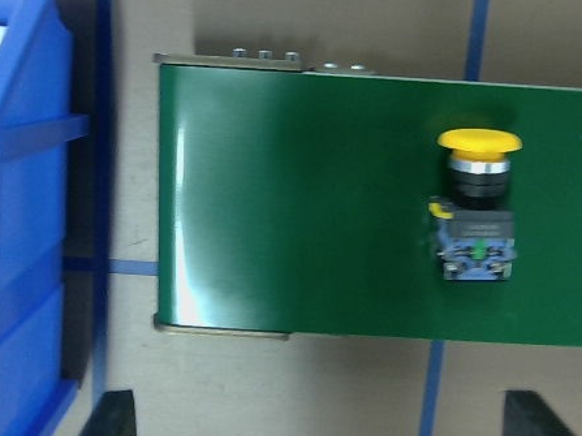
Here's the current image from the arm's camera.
Prompt: The point at x=464, y=306 or the point at x=455, y=406: which one is farther away from the camera?
Response: The point at x=455, y=406

Prompt: The point at x=228, y=117 or the point at x=107, y=139: which one is farther away from the camera?
Response: The point at x=107, y=139

Prompt: I need to know: is the point at x=427, y=309 over 33 inches from the camera?
Response: No

